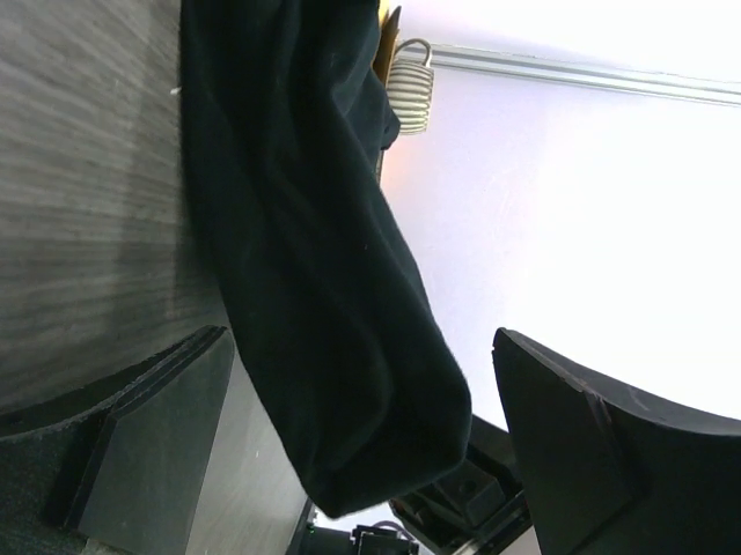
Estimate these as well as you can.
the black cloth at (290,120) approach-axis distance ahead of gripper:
5.0cm
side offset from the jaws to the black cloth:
left: 2.2cm
